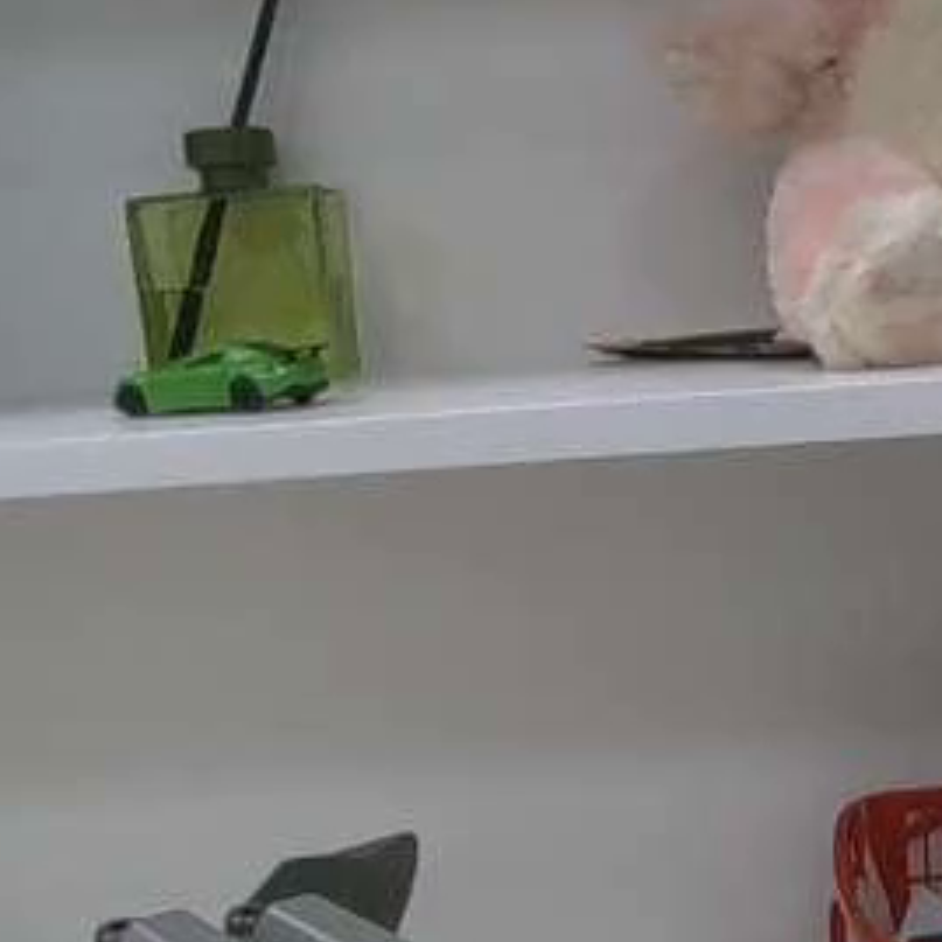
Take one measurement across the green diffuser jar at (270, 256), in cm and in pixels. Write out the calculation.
Physical size ≈ 9.7 cm
Opposite edges: (135, 269), (348, 250)
Size in the image = sqrt((348 - 135)^2 + (269 - 250)^2) = 214 px
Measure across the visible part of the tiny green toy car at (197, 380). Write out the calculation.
Physical size ≈ 7.1 cm
Opposite edges: (123, 383), (326, 375)
Size in the image = sqrt((326 - 123)^2 + (383 - 375)^2) = 203 px
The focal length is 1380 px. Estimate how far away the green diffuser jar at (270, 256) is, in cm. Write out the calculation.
Distance from the camera = focal length * physical size / size in the image = 1380 * 9.7 / 214 = 62.6 cm
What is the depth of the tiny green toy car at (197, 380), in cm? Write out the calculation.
Distance from the camera = focal length * physical size / size in the image = 1380 * 7.1 / 203 = 48.3 cm
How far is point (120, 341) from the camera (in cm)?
67.5
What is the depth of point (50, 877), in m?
0.735
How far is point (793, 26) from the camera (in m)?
0.540
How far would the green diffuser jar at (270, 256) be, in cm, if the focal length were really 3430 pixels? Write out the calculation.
Distance from the camera = focal length * physical size / size in the image = 3430 * 9.7 / 214 = 155.5 cm
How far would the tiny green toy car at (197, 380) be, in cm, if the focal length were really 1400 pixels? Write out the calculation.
Distance from the camera = focal length * physical size / size in the image = 1400 * 7.1 / 203 = 49.0 cm
